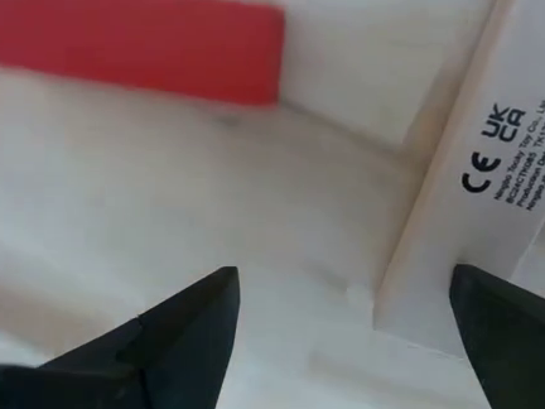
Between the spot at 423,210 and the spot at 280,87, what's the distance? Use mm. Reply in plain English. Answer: Taking depth into account, the spot at 423,210 and the spot at 280,87 are 51 millimeters apart.
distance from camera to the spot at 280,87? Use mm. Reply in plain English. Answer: Relative to the camera, the spot at 280,87 sits at a depth of 110 millimeters.
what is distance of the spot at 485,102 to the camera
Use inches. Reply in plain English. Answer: The depth of the spot at 485,102 is 3.7 inches.
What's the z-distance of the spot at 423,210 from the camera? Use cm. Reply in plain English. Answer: The camera sees the spot at 423,210 at a depth of 11.0 centimeters.
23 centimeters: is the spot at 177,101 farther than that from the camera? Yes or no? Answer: No
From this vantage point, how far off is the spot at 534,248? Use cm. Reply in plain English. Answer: The depth of the spot at 534,248 is 10.8 centimeters.
